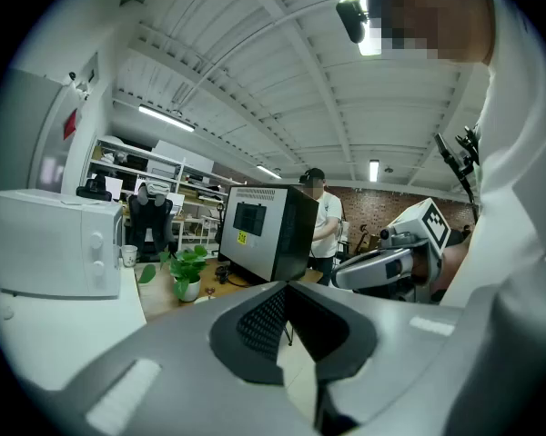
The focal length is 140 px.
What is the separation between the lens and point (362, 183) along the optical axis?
3798 mm

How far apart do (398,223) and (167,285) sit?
0.737m

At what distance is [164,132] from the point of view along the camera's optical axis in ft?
9.061

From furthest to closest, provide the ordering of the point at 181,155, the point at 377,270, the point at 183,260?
the point at 181,155 → the point at 183,260 → the point at 377,270

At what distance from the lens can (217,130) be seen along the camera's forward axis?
3025 mm

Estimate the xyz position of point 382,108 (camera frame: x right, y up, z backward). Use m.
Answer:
(1.612, 1.659, -1.361)

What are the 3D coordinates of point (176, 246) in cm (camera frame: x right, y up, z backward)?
(-167.3, -49.6, -212.6)

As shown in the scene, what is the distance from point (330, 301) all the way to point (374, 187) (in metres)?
4.779

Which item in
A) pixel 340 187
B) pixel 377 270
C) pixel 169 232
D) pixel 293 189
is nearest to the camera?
pixel 377 270

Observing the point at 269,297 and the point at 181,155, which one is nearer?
the point at 269,297

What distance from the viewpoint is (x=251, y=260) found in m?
0.618

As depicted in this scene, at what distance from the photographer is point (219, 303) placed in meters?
0.070

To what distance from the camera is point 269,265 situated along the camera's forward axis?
554 mm

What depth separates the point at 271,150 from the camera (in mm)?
3728

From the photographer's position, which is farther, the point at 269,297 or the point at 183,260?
the point at 183,260

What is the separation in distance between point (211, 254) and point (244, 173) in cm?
327.6

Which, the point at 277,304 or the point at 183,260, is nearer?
the point at 277,304

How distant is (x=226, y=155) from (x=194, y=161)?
3.366 ft

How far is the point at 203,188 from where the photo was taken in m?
3.262

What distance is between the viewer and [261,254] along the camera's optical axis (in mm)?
586

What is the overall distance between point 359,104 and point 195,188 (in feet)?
12.253

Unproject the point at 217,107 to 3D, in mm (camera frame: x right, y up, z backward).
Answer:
(-1104, 2153, -2180)

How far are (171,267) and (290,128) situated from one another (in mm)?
3092
